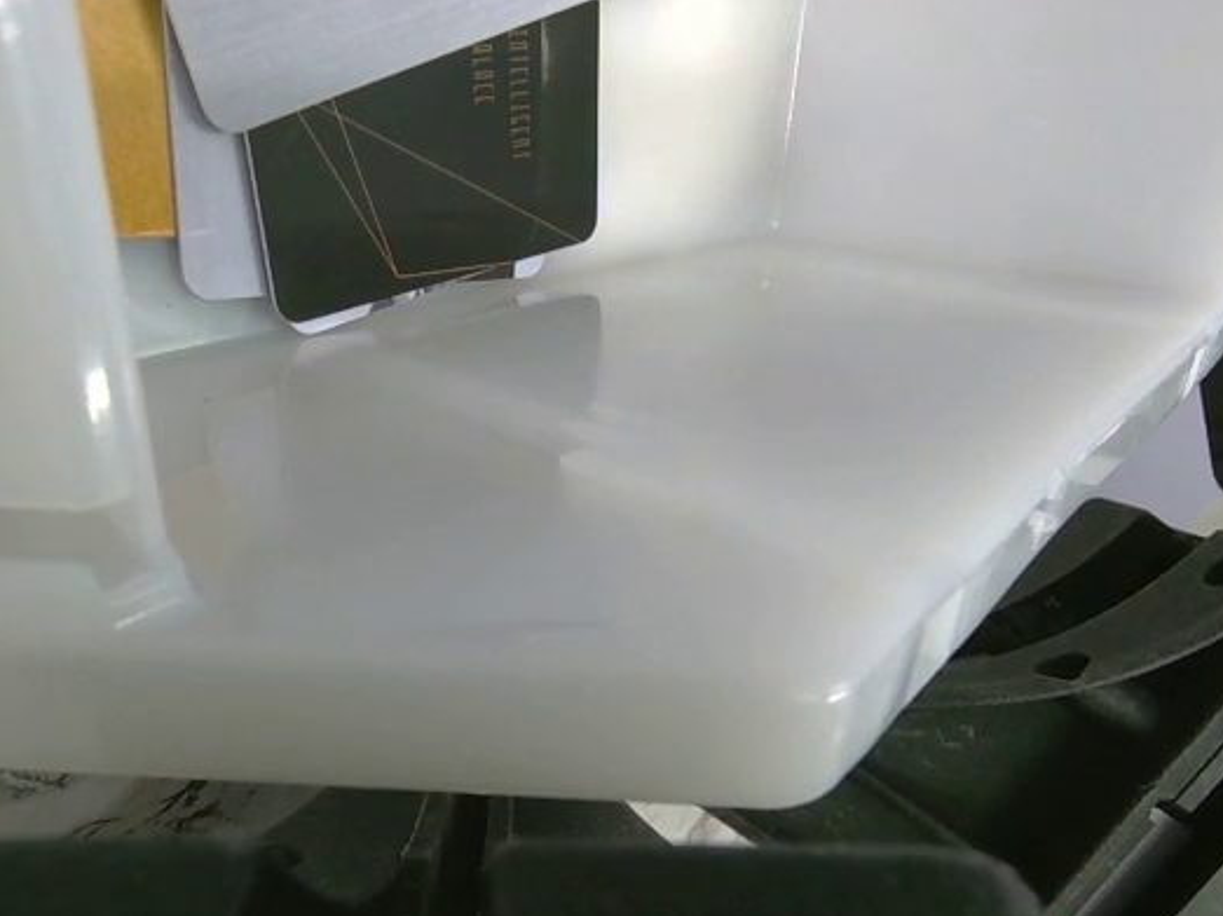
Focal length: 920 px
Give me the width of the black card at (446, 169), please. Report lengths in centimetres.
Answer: 2.5 centimetres
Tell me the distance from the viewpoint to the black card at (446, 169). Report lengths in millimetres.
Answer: 110 millimetres
